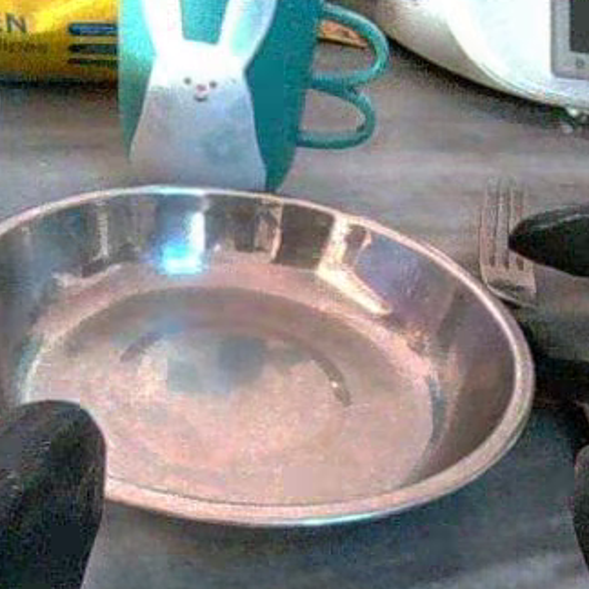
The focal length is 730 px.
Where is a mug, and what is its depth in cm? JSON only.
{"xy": [217, 46], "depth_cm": 26.1}
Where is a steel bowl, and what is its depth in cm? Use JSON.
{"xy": [280, 362], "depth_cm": 23.3}
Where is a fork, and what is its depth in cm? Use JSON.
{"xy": [508, 273], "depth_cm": 30.8}
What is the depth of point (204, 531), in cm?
17.7
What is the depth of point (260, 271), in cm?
26.4
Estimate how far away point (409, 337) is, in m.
0.25
